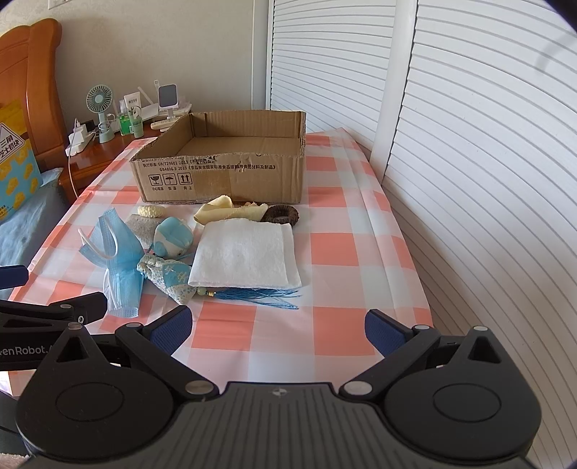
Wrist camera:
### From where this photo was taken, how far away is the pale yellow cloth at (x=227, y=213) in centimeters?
33.2

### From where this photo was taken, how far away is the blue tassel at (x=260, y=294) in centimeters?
27.6

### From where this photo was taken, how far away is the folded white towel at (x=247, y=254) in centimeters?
29.1

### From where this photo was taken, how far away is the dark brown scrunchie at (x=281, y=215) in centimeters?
36.8

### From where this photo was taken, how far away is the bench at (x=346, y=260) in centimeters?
31.1

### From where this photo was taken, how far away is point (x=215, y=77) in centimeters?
95.3

